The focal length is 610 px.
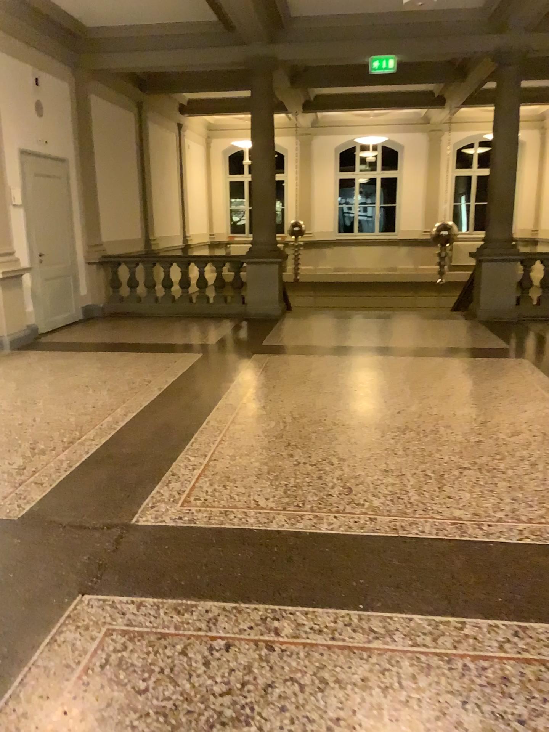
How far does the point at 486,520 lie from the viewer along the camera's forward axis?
2779mm

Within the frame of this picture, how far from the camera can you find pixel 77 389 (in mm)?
4930

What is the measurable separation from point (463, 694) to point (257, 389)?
3.18 meters

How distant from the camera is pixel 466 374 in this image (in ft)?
16.4

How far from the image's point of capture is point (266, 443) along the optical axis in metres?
3.81

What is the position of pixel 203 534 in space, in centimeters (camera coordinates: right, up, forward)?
(-31, -78, 270)

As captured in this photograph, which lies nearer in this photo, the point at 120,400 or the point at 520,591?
the point at 520,591

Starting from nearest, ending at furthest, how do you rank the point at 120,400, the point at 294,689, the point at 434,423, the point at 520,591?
the point at 294,689 < the point at 520,591 < the point at 434,423 < the point at 120,400

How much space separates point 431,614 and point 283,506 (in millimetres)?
1008

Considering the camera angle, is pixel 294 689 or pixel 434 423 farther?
pixel 434 423

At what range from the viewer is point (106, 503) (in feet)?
9.96

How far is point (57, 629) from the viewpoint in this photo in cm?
210

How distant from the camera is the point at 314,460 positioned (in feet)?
11.7

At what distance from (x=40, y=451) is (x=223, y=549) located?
5.51ft

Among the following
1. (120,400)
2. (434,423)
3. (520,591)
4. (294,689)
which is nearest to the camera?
(294,689)

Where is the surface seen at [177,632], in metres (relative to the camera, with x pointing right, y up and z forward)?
(-0.33, -0.93, 2.08)

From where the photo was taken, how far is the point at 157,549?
2.59m

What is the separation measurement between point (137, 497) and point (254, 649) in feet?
4.22

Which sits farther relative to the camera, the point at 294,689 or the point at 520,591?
the point at 520,591

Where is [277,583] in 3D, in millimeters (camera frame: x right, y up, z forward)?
(15, -865, 2338)

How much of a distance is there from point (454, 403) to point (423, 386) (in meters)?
0.39

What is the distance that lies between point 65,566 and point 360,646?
123 cm

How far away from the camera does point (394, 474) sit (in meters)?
3.33
